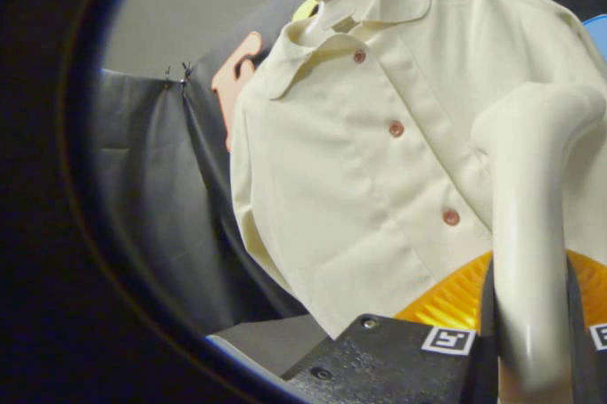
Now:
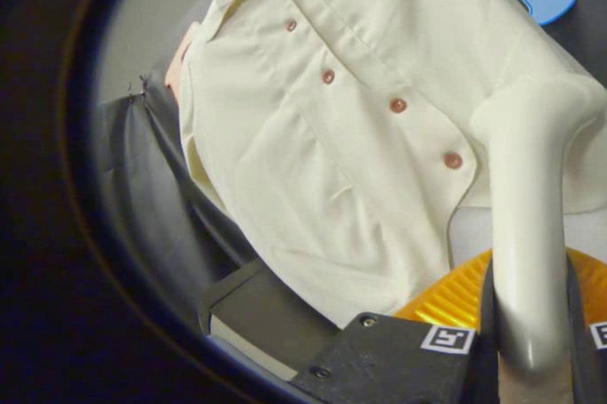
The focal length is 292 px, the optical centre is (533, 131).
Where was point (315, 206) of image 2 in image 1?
hidden
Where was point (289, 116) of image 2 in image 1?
[394, 246]
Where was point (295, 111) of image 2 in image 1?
[403, 244]
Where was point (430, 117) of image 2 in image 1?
hidden
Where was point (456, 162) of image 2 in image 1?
hidden
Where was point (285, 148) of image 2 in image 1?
[389, 279]
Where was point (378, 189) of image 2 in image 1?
hidden
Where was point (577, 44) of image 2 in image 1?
out of view
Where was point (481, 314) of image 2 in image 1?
on the gripper
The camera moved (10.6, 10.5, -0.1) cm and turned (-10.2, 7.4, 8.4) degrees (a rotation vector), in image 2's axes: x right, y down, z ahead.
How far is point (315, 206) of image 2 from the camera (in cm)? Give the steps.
Match in image 1: hidden, so can't triangulate
Estimated depth ≈ 19.8 cm
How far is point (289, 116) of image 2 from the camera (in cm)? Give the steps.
Match in image 1: (394, 246)
Lens distortion: too large to triangulate
Estimated depth ≈ 20.5 cm
